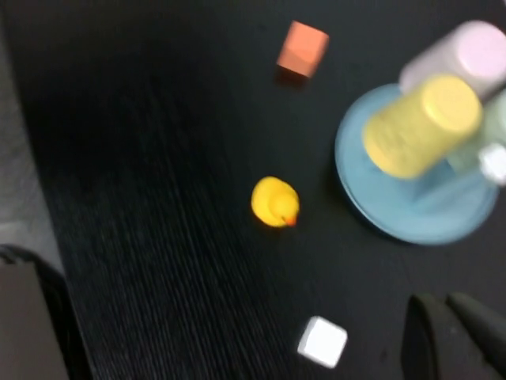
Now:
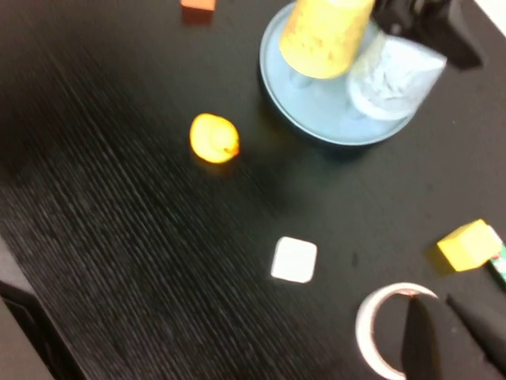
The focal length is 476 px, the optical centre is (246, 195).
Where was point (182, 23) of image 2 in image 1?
[274, 81]
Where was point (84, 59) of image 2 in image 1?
[174, 98]
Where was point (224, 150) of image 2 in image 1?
[282, 217]
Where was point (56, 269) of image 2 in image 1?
[100, 292]
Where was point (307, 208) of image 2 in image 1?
[347, 292]
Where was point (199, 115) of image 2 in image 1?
[266, 178]
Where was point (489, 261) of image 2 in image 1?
out of view
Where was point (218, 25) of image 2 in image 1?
[309, 91]
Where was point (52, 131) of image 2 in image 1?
[129, 160]
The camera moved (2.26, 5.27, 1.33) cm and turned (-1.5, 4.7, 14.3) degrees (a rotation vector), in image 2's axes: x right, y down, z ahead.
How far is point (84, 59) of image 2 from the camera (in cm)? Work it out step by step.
Match in image 1: (174, 98)
Lens distortion: small
Corrected for the turn = (174, 98) rotated by (1.5, -4.7, -14.3) degrees = (109, 109)
Shift in y = 109 - 59 = 50 px
Pixels from centre = 109 - 195 = -86 px
Depth = (focal length * move down - pixels from centre * move ahead) / shift = (476 * 5.27 - (-86) * 1.33) / 50 = (2508.52 - (-114.38)) / 50 = 2622.9 / 50 = 52.5 cm
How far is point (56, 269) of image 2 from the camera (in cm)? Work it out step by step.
Match in image 1: (100, 292)
Lens distortion: small
Corrected for the turn = (100, 292) rotated by (1.5, -4.7, -14.3) degrees = (85, 320)
Shift in y = 320 - 269 = 51 px
Pixels from centre = 320 - 195 = 125 px
Depth = (focal length * move down - pixels from centre * move ahead) / shift = (476 * 5.27 - 125 * 1.33) / 51 = (2508.52 - 166.25) / 51 = 2342.27 / 51 = 45.9 cm
